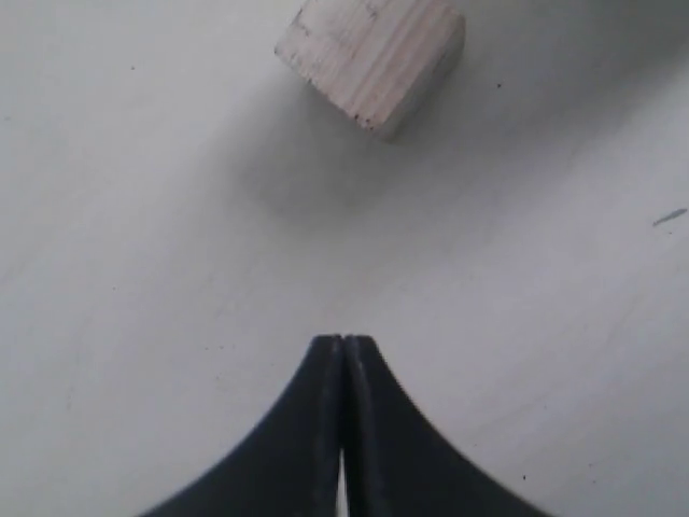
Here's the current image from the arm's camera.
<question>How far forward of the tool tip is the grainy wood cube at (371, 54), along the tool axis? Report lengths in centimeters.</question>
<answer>9.7 cm</answer>
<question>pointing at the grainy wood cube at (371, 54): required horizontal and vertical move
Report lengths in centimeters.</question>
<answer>0.9 cm to the right; 6.6 cm up</answer>
